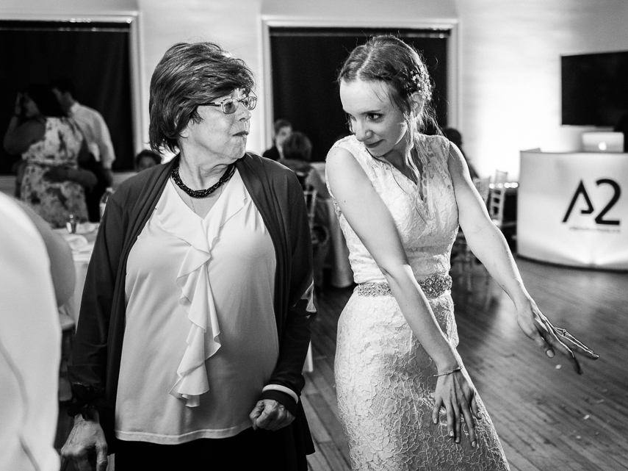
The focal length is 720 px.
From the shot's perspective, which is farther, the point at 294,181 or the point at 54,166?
the point at 54,166

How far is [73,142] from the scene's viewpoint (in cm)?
505

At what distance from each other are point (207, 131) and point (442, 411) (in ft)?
2.95

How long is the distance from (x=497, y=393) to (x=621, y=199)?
3.92 meters

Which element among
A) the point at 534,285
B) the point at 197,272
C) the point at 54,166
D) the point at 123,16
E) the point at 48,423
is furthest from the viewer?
the point at 123,16

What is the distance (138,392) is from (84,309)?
0.22 meters

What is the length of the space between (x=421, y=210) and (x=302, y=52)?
796 cm

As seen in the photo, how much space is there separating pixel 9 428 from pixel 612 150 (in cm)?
801

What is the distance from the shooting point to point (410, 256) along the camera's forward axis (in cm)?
178

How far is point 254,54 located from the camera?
9.22m

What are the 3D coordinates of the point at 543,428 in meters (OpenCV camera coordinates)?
(1.15, 0.96, 3.61)

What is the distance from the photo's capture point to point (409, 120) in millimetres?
1751

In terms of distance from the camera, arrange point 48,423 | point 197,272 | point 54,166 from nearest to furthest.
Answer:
point 48,423, point 197,272, point 54,166

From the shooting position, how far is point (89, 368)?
158 cm

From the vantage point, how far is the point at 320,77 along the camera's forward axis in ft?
30.9

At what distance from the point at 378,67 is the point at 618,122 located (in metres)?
8.74

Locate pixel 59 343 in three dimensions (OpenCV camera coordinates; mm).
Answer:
(-262, 111, 742)

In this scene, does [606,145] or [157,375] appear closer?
[157,375]

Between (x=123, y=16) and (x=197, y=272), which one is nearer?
(x=197, y=272)

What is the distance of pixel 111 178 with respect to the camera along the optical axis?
7081mm

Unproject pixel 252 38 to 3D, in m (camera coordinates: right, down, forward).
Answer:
(-0.78, -2.50, 9.17)

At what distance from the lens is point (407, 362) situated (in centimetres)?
177

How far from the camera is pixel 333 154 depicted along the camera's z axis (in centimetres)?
177
